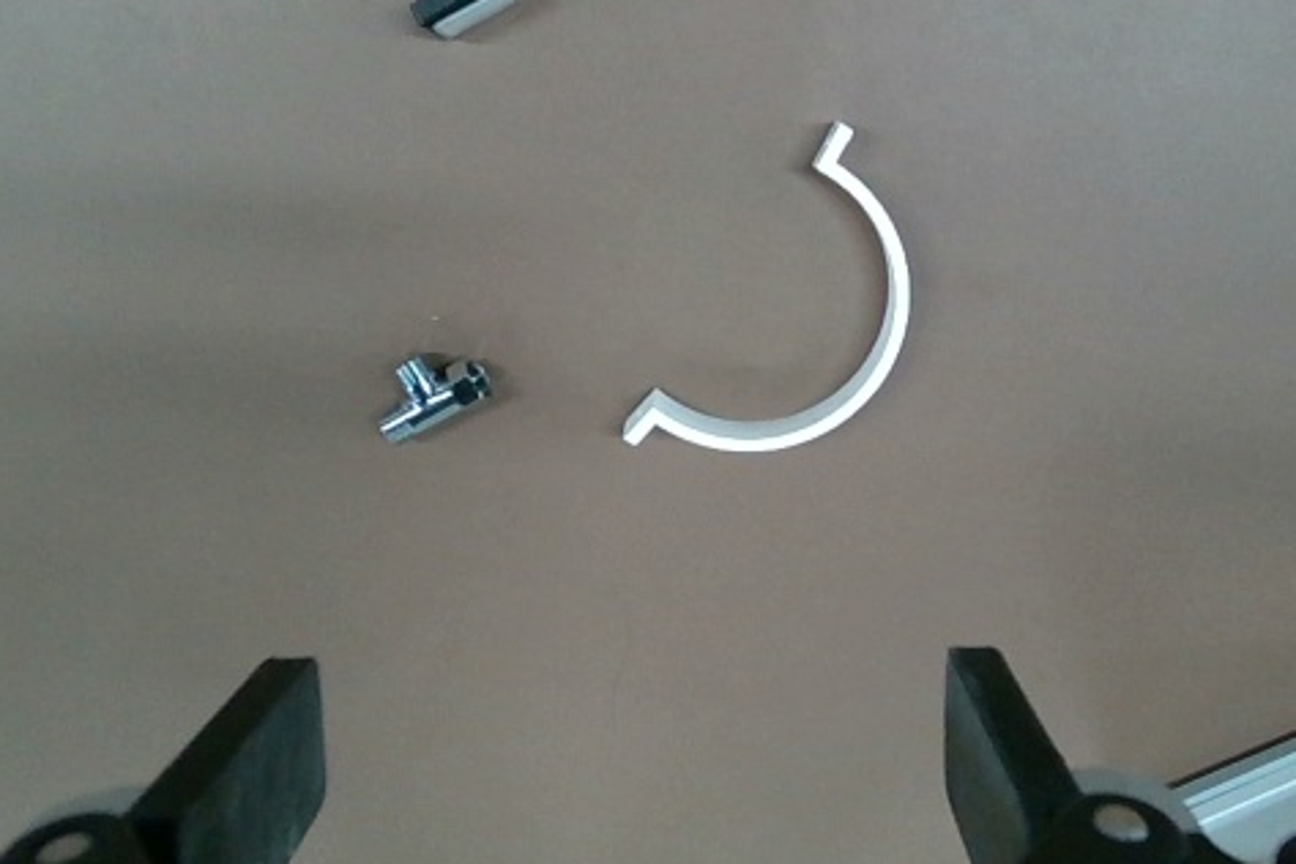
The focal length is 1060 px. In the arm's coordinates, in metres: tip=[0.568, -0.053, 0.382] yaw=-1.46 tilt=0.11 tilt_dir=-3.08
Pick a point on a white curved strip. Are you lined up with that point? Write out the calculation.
White curved strip: at (892, 304)
Where the gripper would land: (689, 252)
Gap right in the picture ≈ 0.103 m
Gap up in the picture ≈ -0.027 m
Picture right, in the arm's axes = (cos(yaw), sin(yaw)) = (cos(-1.46), sin(-1.46)) = (0.111, -0.994)
Picture up, in the arm's axes = (-sin(yaw), cos(yaw)) = (0.994, 0.111)
Move = gap right * picture right + gap up * picture up = 0.103 * (0.111, -0.994) + (-0.027) * (0.994, 0.111) = (-0.015, -0.105) m
Goal = tip + move = (0.568, -0.053) + (-0.015, -0.105) = (0.553, -0.158) m
Distance to move = sqrt((-0.015)^2 + (-0.105)^2) = 0.106 m
Lined up (within 0.02 m)? 0.106 >= 0.02, so no
